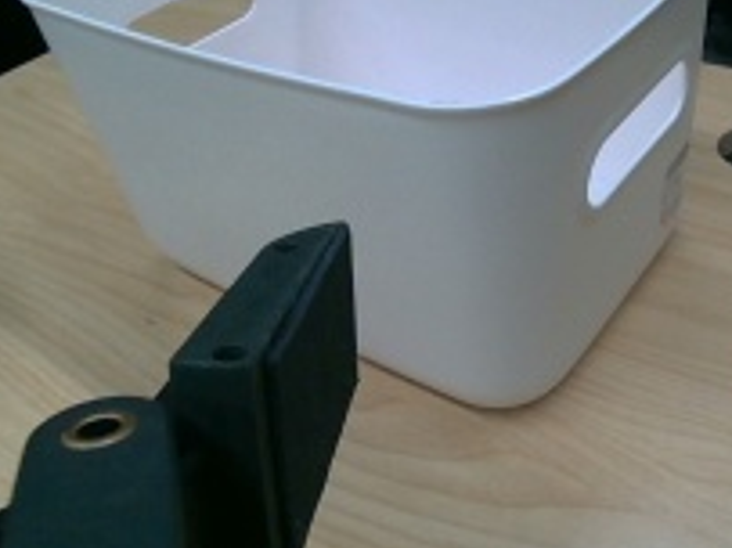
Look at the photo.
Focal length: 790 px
Prompt: Check whether the distance from the camera to the spot at pixel column 207, row 203 exceeds 78 cm. Yes or no?
Response: No

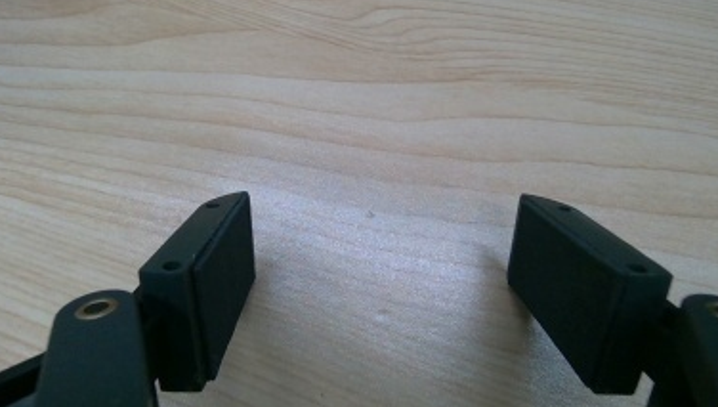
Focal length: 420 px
Prompt: Check whether the distance from the camera to the spot at pixel column 571, row 266 exceeds 12 cm. Yes or no?
Response: No

